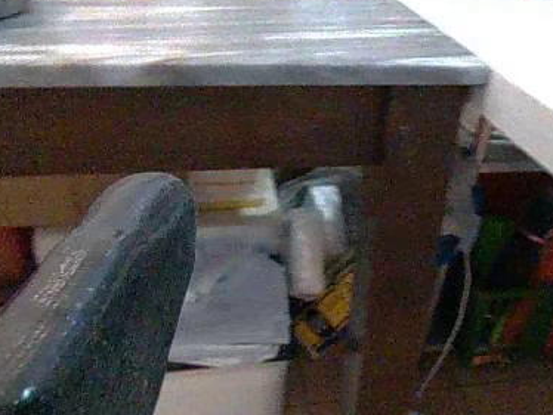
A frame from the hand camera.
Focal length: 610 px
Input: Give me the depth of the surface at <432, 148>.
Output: around 475 mm
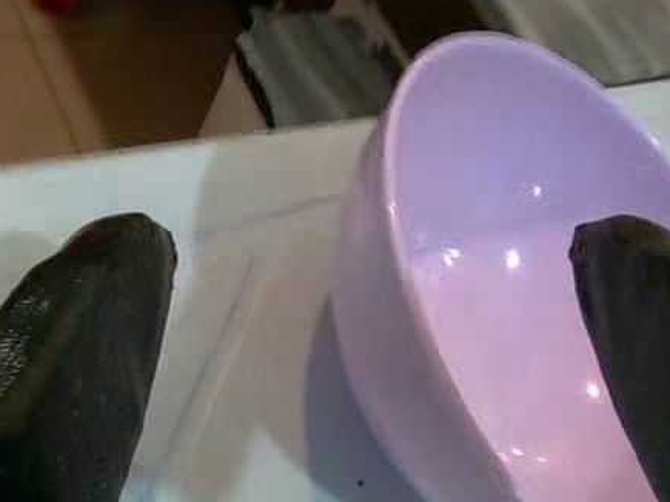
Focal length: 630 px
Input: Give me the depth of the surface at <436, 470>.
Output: around 120 mm
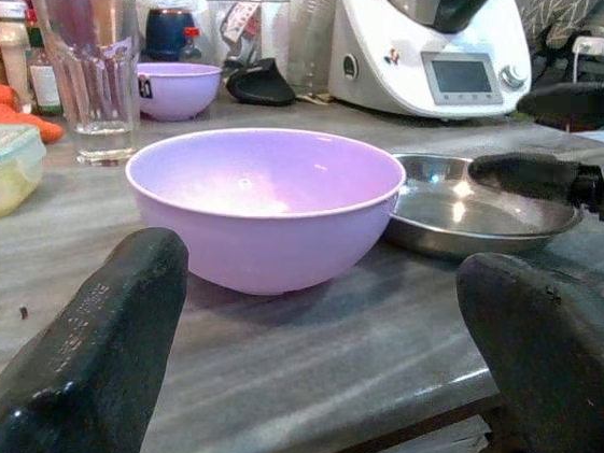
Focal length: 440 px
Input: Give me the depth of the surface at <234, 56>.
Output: around 714 mm
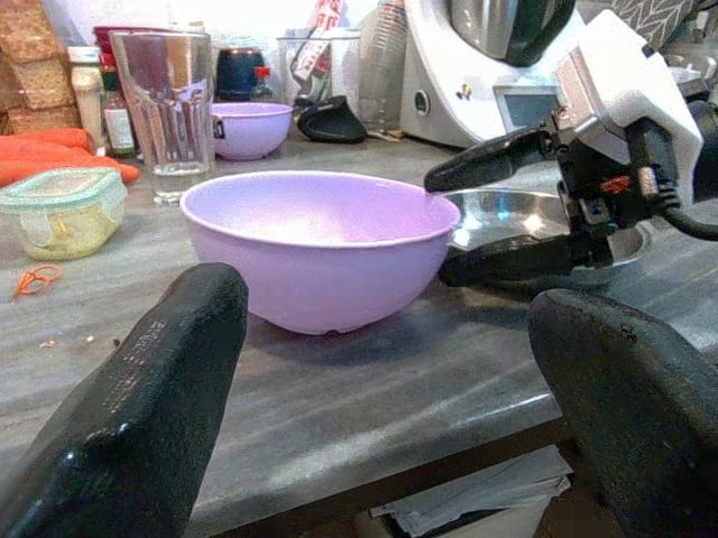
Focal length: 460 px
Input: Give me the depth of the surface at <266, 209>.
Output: around 278 mm
